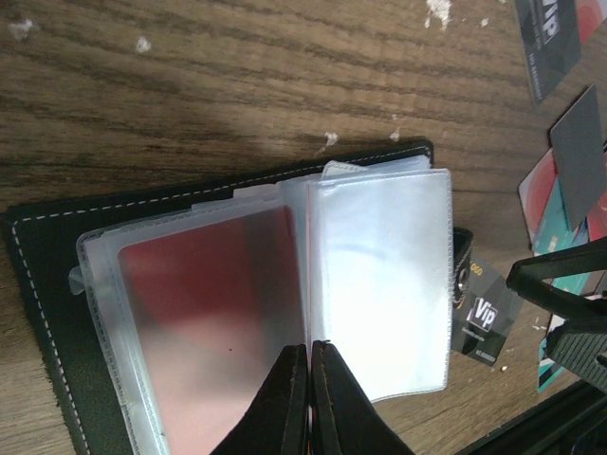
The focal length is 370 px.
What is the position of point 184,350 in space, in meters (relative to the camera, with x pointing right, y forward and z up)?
(-0.038, 0.114, -0.037)

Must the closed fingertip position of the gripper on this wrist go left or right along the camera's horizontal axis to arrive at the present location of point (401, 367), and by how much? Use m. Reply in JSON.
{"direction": "right", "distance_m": 0.038}

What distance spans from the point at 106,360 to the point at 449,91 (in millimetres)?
170

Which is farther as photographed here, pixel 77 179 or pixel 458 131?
pixel 458 131

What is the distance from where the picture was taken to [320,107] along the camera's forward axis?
134mm

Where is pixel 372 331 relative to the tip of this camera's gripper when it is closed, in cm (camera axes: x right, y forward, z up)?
(2.4, 4.8, -0.4)

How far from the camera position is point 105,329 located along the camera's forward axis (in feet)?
0.331

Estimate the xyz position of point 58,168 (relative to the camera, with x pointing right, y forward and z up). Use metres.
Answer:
(-0.065, 0.096, 0.016)

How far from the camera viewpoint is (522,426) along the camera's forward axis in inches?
12.50

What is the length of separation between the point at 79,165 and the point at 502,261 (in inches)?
8.81

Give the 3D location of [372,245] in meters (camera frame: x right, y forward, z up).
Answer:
(0.023, 0.134, -0.005)

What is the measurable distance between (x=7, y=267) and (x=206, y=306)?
0.052 meters

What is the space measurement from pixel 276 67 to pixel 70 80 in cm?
6.0

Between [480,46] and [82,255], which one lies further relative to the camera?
[480,46]

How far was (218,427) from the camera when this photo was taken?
0.409 ft

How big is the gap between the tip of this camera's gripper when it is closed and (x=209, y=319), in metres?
0.038

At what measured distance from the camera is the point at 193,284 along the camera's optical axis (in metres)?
0.111

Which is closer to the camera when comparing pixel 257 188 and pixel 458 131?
pixel 257 188

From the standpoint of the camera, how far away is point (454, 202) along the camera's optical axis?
0.618 feet

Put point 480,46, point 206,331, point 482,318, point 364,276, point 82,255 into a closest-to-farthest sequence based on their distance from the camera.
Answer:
point 82,255 → point 206,331 → point 364,276 → point 480,46 → point 482,318

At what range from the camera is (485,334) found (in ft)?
0.766

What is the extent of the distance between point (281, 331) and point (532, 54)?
0.195m

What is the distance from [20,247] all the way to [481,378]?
26.0 cm

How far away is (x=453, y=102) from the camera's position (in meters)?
0.171

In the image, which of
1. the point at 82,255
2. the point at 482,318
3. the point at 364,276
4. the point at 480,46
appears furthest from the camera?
the point at 482,318

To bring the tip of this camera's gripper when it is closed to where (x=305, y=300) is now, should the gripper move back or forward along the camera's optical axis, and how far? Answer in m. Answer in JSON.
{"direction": "forward", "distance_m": 0.040}

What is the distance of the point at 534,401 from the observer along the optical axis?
30.5 centimetres
